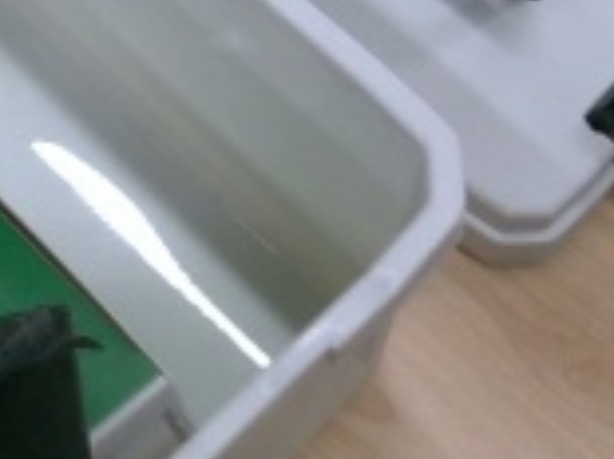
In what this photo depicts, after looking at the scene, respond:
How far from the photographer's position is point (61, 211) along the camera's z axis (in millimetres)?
316

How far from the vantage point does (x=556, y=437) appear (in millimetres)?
280

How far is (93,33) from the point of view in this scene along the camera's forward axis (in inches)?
12.22

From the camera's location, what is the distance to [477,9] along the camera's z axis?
0.312m

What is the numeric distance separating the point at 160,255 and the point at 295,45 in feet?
0.422

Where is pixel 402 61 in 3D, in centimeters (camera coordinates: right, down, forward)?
(3.4, -5.9, 30.5)

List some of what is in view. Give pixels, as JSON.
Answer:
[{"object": "bin", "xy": [251, 148]}]

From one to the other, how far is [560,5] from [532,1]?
1.0cm

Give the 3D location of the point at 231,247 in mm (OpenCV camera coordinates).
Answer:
(-25, 7, 308)

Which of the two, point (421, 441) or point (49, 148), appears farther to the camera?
point (49, 148)

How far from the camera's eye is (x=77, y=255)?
30.9cm

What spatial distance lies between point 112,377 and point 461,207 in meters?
0.076

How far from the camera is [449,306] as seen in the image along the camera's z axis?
0.300 meters

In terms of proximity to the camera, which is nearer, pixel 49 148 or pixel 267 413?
pixel 267 413

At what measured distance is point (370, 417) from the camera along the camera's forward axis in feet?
0.935

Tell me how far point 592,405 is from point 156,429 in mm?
179

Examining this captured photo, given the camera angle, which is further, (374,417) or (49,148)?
(49,148)

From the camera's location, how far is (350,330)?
0.546 ft
